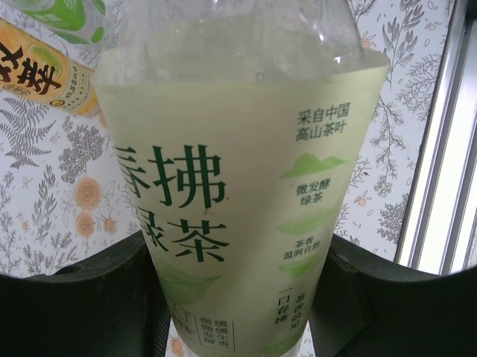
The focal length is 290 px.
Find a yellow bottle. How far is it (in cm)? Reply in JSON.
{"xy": [37, 72], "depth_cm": 27.9}
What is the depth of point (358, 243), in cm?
31.3
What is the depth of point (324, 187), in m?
0.065
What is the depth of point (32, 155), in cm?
40.7
